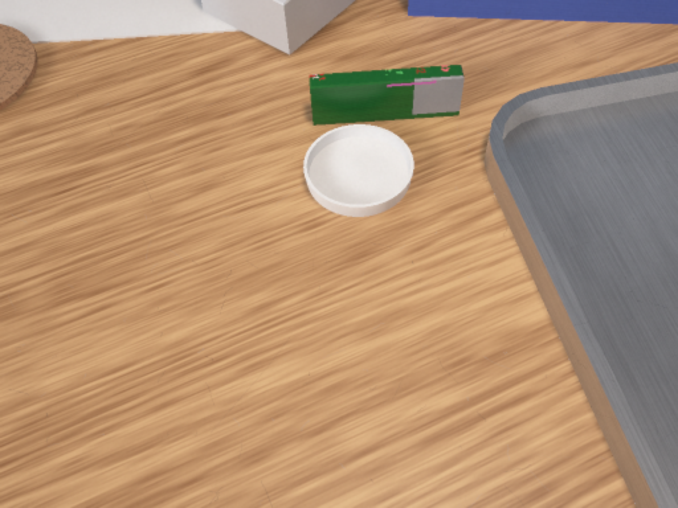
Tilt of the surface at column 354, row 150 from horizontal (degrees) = 0°
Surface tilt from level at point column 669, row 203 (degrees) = 0°
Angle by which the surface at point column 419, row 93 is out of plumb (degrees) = 0°
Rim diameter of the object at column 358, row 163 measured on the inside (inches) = 2 in
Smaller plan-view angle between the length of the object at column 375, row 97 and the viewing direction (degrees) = 90°
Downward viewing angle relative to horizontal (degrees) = 56°
